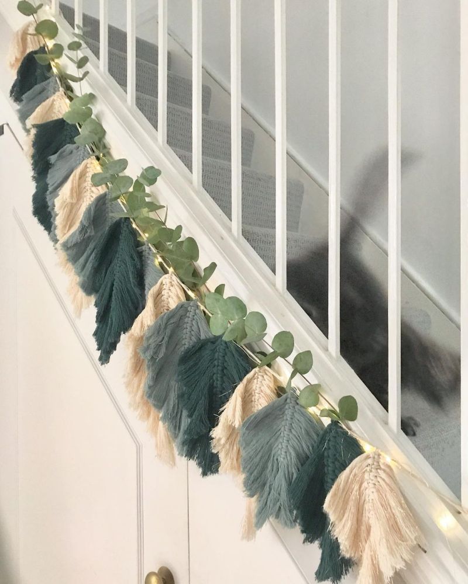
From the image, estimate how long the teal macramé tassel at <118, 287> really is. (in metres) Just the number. 0.209
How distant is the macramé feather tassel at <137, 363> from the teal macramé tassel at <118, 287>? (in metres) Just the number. 0.111
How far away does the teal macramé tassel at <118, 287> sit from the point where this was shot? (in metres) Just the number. 1.192
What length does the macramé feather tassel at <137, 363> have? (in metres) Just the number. 0.251
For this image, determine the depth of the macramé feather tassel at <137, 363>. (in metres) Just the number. 1.190
